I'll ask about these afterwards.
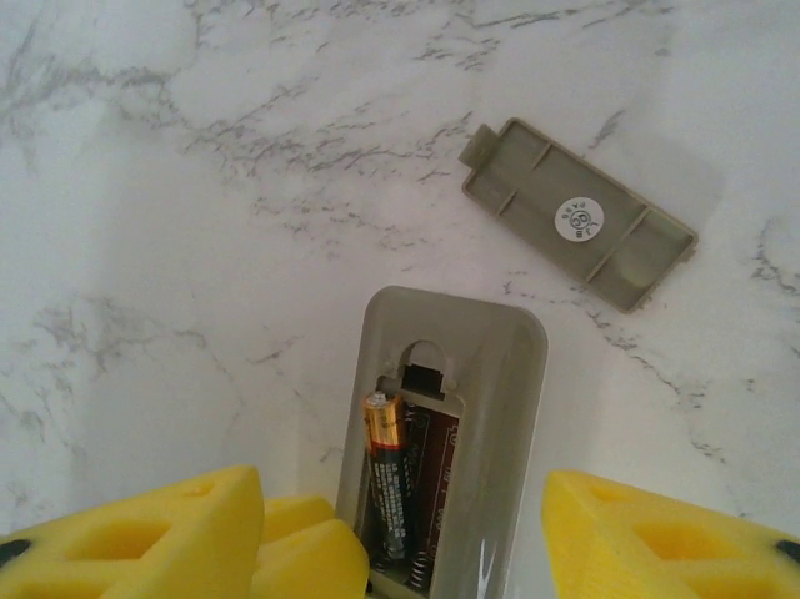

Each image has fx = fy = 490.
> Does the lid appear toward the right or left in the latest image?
Right
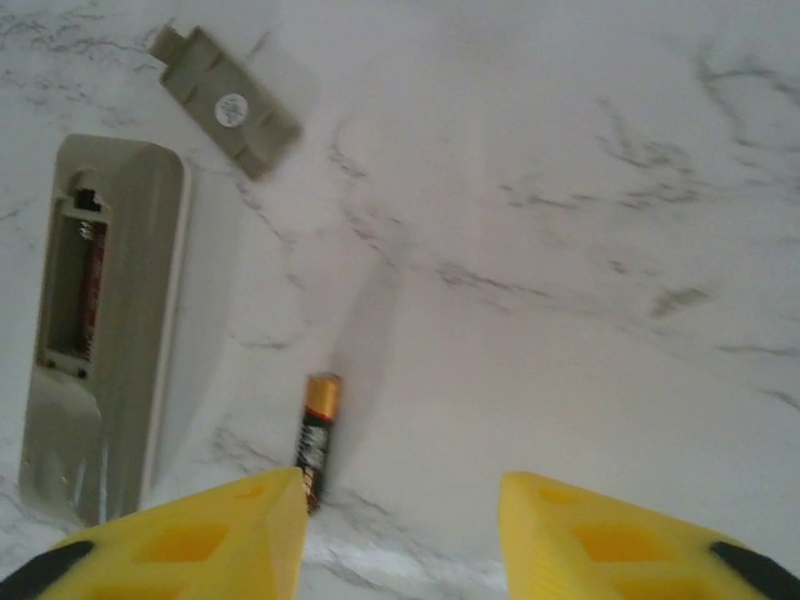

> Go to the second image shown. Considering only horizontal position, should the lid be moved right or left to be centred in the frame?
Right
